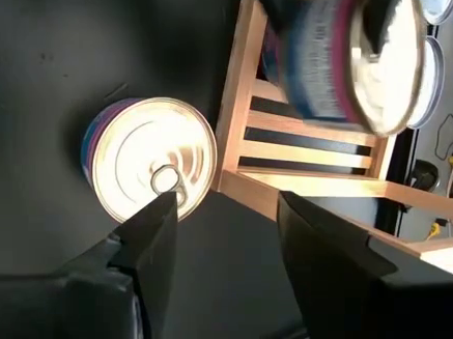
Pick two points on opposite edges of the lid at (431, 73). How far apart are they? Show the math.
Real span ≈ 8.0 cm
Endpoints: (421, 126), (438, 43)
Span in pixels = sqrt((438 - 421)^2 + (126 - 43)^2) = 85 px
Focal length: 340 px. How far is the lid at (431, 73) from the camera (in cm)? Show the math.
Distance = focal length * real span / span in pixels = 340 * 8.0 / 85 = 32.0 cm
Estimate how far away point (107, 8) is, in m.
0.220
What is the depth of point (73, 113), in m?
0.222
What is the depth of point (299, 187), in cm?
31.6
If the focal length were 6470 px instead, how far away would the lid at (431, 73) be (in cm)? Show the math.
Distance = focal length * real span / span in pixels = 6470 * 8.0 / 85 = 608.9 cm
